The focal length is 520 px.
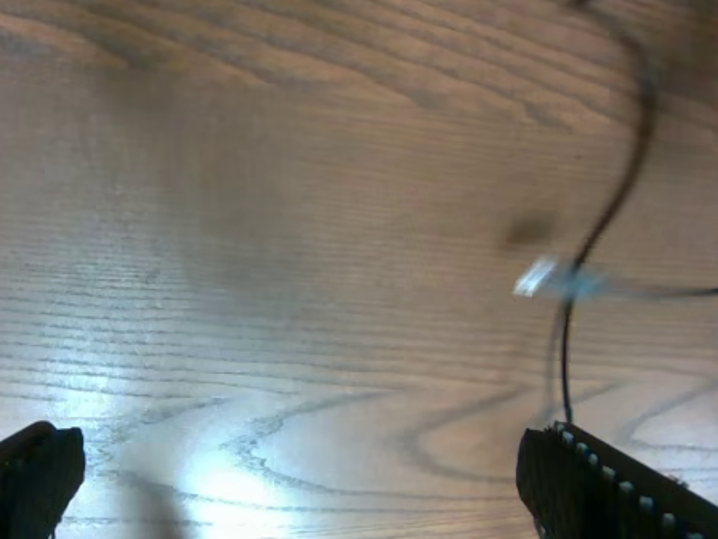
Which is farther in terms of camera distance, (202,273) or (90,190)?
(202,273)

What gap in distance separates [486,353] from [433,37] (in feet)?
0.680

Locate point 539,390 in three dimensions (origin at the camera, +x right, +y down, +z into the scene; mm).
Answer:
(130, 88, 393)

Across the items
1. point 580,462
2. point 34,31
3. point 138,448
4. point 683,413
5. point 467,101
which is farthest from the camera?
point 683,413

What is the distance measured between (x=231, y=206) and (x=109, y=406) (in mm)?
133

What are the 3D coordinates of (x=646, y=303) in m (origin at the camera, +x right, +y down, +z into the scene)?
(0.216, 0.026, 0.415)

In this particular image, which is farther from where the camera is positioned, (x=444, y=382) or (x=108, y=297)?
(x=444, y=382)

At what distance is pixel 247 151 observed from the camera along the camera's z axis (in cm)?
28.3

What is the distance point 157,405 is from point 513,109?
0.283 metres

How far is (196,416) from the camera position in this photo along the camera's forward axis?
0.989ft

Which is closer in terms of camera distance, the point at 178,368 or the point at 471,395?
the point at 178,368

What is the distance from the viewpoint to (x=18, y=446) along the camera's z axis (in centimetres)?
7.5

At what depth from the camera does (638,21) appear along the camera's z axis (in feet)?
1.191

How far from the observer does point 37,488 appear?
79mm

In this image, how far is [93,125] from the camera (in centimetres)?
25.2

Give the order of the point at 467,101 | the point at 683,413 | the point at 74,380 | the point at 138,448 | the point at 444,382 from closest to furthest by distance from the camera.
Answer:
the point at 74,380 < the point at 138,448 < the point at 467,101 < the point at 444,382 < the point at 683,413

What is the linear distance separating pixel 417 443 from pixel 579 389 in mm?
135

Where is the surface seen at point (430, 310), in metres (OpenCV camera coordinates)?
(0.045, 0.027, 0.346)

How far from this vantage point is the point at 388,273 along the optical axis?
1.082 ft

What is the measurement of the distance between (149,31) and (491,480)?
1.215 ft

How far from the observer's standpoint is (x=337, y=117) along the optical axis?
0.981ft

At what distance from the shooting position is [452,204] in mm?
337

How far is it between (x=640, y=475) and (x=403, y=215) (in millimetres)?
258
